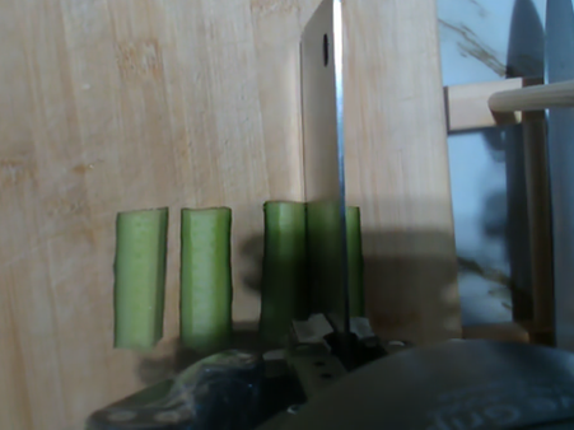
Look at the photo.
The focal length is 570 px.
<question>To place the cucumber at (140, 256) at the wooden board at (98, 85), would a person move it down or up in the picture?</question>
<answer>up</answer>
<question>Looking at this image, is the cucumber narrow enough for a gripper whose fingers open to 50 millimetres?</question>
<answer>yes</answer>
